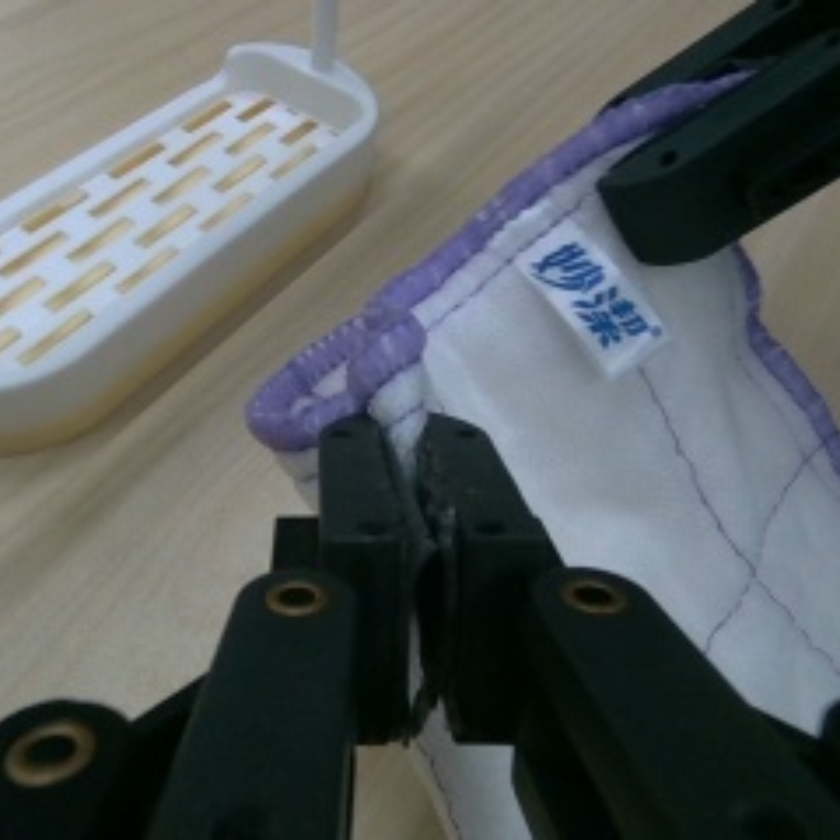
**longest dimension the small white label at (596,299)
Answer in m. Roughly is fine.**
About 0.02m.

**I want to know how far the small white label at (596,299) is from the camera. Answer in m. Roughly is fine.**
About 0.11m.

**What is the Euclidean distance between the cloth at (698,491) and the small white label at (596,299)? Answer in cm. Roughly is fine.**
About 4cm.

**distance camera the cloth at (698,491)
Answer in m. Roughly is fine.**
About 0.12m.

